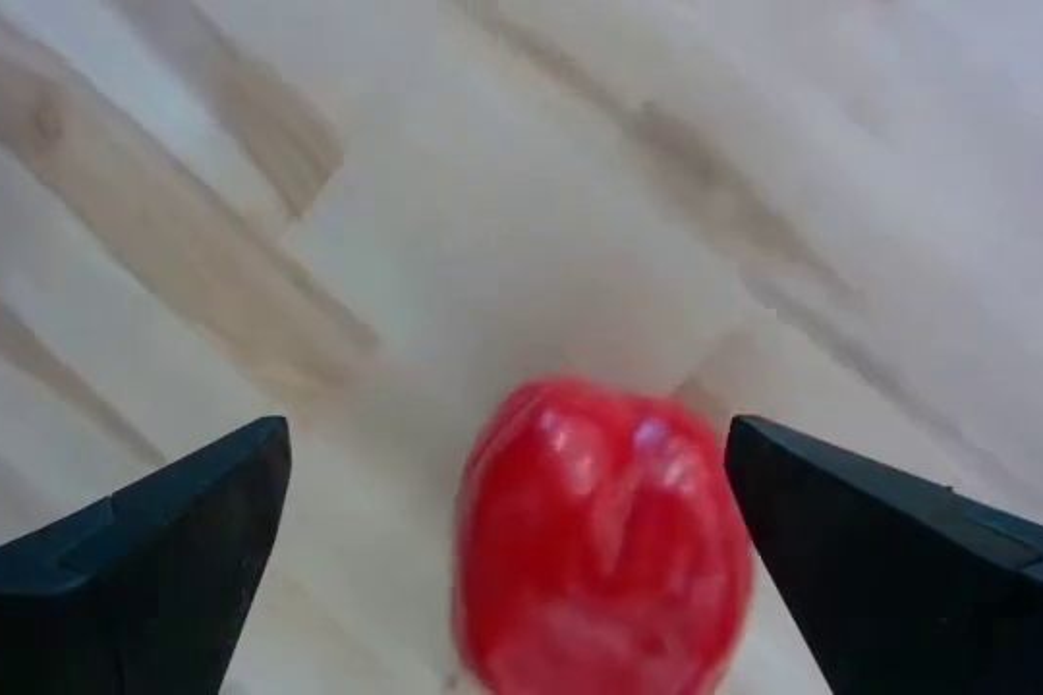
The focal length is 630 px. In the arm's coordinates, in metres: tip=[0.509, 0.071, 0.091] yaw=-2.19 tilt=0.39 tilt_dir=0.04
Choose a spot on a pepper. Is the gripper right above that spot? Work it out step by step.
Pepper: pixel (603, 531)
Where the gripper would land: (546, 421)
Offset right in the picture ≈ 0.013 m
Offset up in the picture ≈ -0.022 m
Picture right, in the arm's axes = (cos(yaw), sin(yaw)) = (cos(-2.19), sin(-2.19)) = (-0.580, -0.814)
Picture up, in the arm's axes = (-sin(yaw), cos(yaw)) = (0.814, -0.580)
Move = offset right · picture right + offset up · picture up = 0.013 · (-0.580, -0.814) + (-0.022) · (0.814, -0.580) = (-0.025, 0.002) m
Goal = tip + move = (0.509, 0.071) + (-0.025, 0.002) = (0.484, 0.073) m
Distance to move = √((-0.025)² + 0.002²) = 0.025 m
Lined up (within 0.02 m)? 0.025 ≥ 0.02, so no
